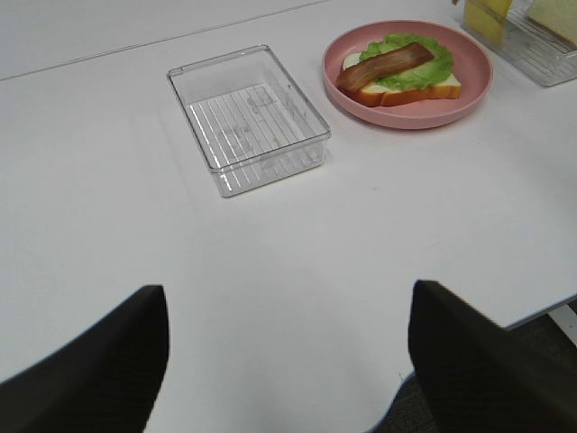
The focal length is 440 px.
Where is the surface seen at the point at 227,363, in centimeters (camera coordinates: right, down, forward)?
(-4.7, 13.4, 35.8)

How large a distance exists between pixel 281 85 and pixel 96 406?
502mm

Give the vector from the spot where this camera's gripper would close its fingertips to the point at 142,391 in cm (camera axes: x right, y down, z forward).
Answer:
(-3.2, 1.2, -2.0)

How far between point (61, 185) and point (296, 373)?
328 mm

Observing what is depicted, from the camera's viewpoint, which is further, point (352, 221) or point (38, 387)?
point (352, 221)

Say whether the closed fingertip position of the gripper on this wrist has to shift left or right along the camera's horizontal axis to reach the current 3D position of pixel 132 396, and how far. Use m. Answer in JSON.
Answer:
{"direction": "left", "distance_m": 0.033}

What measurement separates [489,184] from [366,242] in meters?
0.15

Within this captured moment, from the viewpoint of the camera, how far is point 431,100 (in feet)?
1.82

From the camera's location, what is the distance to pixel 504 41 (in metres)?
0.60

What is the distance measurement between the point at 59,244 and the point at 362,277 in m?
0.30

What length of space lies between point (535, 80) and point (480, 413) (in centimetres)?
60.3

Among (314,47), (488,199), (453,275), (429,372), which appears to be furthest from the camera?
(314,47)

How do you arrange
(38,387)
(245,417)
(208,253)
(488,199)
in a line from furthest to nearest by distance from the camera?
(488,199), (208,253), (245,417), (38,387)

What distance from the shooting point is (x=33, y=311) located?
39.4 cm

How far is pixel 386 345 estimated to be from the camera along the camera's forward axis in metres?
0.36

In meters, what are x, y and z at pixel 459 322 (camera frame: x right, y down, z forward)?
(0.036, 0.026, 0.094)

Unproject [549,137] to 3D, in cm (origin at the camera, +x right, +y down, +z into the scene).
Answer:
(29.9, -6.7, 51.2)

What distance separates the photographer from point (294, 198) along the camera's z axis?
0.47 meters

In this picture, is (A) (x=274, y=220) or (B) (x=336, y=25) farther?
(B) (x=336, y=25)

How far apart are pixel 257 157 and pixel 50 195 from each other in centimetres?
23.3

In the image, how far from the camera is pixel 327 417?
0.33 m

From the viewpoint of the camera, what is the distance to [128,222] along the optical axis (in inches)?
17.93

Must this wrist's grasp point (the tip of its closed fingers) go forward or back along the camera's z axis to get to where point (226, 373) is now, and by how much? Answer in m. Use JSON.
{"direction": "forward", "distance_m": 0.232}

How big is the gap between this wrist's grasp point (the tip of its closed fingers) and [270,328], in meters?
0.27

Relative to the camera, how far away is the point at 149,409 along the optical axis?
106 millimetres

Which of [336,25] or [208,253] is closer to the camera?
[208,253]

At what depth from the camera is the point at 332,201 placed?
0.46 m
